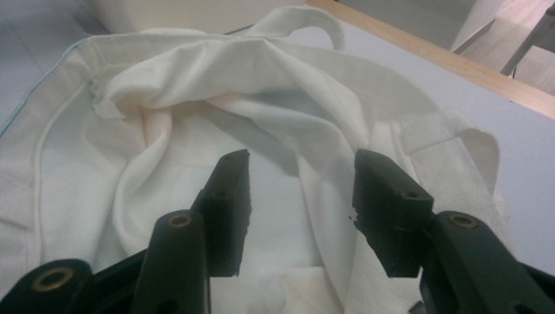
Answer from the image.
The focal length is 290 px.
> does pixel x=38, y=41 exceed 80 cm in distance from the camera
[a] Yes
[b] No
[b]
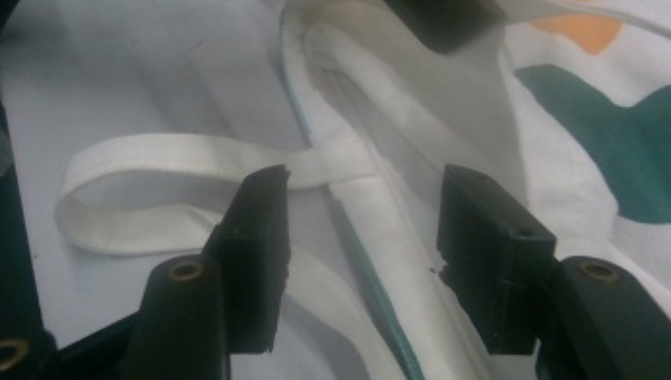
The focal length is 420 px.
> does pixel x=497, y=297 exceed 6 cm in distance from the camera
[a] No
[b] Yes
[b]
